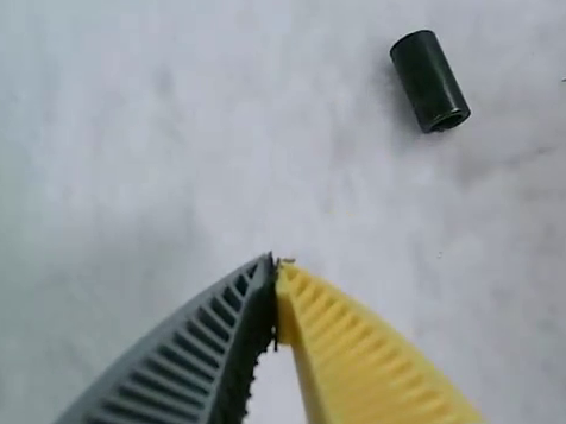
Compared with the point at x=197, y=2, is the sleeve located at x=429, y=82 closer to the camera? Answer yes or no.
Yes
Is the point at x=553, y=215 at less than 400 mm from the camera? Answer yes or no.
Yes
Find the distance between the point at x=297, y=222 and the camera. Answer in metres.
0.183 m
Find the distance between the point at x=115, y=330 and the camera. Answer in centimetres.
17.5 cm
